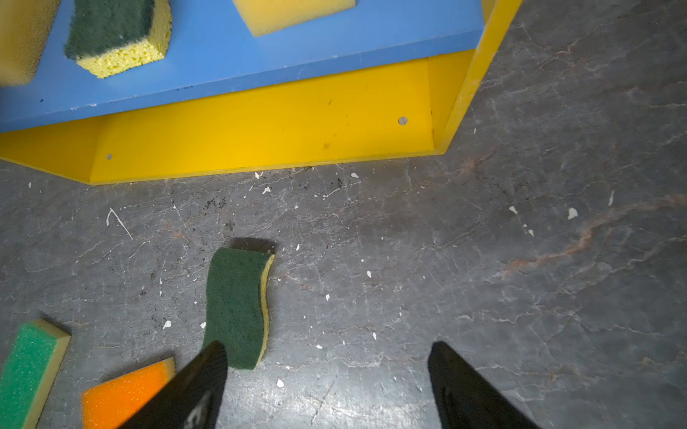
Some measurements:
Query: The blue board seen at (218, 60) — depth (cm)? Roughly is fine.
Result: Around 17 centimeters.
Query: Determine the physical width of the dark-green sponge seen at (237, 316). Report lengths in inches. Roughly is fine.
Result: Roughly 3 inches.
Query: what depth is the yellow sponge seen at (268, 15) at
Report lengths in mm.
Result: Around 150 millimeters.
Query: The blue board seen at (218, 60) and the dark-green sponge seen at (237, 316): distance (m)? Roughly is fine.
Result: Around 0.22 meters, point to point.
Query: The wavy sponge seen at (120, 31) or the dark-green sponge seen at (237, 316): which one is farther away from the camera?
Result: The dark-green sponge lies farther out.
